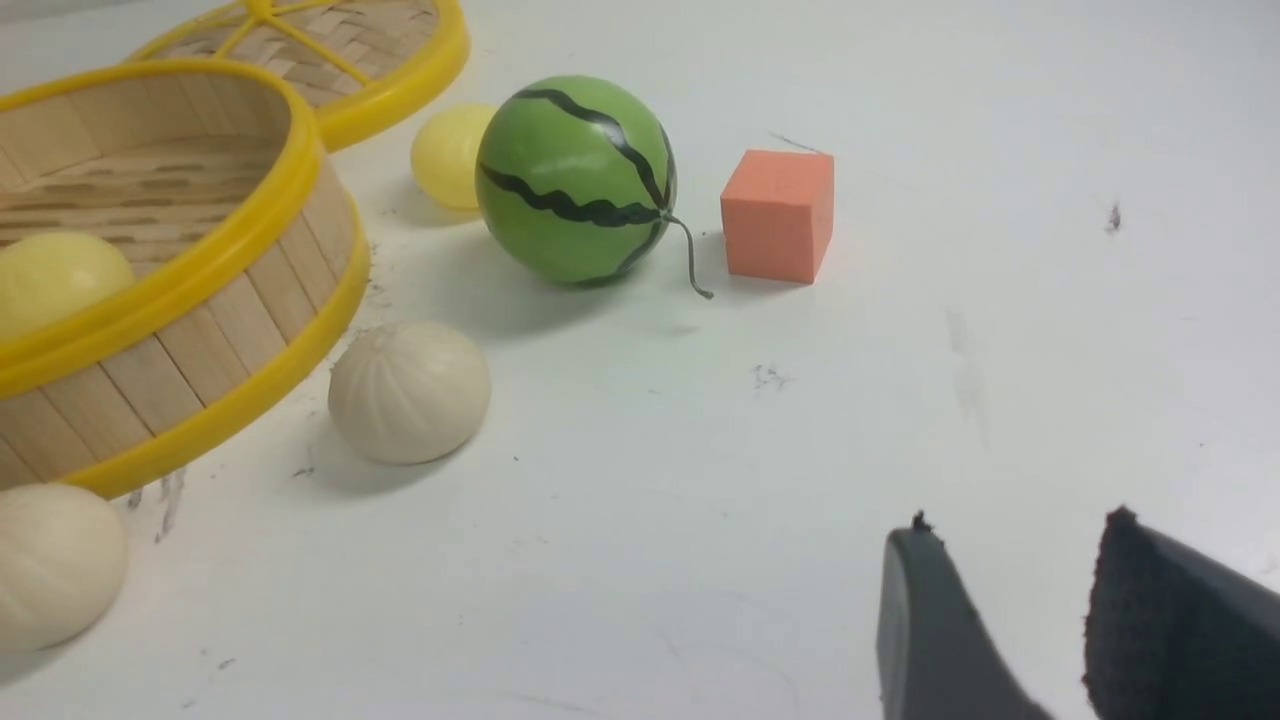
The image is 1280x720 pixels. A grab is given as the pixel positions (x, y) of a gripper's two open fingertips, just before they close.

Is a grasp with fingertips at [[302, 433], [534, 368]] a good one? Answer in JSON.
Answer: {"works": true}

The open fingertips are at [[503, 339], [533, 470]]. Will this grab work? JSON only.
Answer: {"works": false, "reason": "slips"}

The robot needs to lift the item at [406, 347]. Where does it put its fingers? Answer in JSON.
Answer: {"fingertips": [[343, 496], [492, 342]]}

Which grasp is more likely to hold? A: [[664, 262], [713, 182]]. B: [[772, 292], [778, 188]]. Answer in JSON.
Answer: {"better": "B", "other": "misses"}

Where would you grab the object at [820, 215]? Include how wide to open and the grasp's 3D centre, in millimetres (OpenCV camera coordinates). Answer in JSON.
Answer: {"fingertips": [[713, 227], [854, 246]], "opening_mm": 58, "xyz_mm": [48, -55, 357]}

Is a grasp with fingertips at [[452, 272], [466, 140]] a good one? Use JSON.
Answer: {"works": false, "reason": "slips"}

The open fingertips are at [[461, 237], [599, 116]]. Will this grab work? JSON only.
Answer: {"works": true}

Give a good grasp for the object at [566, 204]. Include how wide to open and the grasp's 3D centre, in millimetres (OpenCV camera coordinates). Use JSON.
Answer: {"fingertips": [[478, 223], [682, 138]], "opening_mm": 85, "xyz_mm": [-28, -73, 337]}

